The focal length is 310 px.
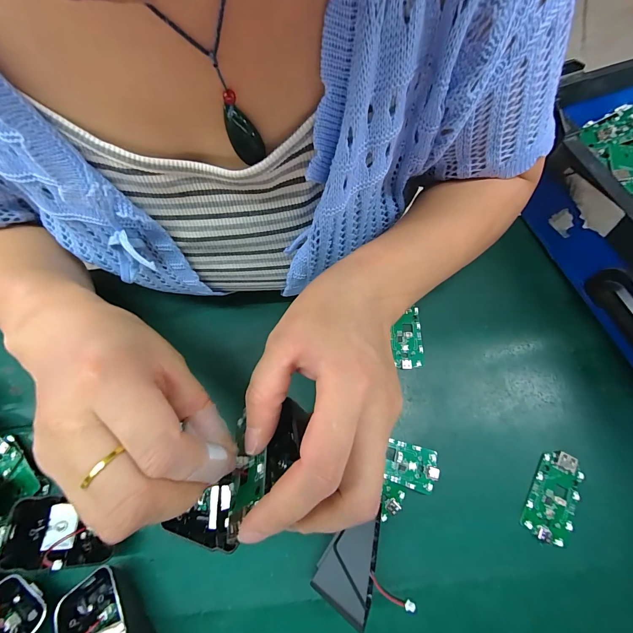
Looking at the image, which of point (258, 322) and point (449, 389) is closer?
point (449, 389)

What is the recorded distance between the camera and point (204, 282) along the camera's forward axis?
23.8 centimetres

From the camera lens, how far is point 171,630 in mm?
216

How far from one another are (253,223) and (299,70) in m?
0.088

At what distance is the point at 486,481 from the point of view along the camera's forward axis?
9.50 inches

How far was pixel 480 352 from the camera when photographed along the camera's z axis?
0.893 feet

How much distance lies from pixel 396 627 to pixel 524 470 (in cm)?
14.6

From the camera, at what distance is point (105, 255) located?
227 millimetres

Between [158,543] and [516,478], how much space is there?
282 millimetres

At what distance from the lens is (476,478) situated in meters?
0.243

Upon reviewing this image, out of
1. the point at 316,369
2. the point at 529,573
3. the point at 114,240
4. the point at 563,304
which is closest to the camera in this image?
the point at 316,369

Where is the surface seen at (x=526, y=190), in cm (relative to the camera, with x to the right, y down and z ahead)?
(16.6, -9.9, 24.2)

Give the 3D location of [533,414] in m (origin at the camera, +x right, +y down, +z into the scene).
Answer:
(0.179, 0.081, 0.255)

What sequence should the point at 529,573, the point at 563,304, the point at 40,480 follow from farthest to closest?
the point at 563,304 > the point at 40,480 > the point at 529,573

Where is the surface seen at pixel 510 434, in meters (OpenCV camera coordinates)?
(0.158, 0.096, 0.251)

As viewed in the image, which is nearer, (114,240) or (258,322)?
(114,240)

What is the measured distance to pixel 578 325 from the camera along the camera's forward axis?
0.276 m

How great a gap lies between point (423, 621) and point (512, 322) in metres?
0.240

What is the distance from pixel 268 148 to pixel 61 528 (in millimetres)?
299

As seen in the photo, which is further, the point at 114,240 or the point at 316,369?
the point at 114,240

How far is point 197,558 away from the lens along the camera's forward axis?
233mm

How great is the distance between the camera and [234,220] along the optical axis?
0.200 meters

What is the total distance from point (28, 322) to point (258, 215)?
13.9 cm
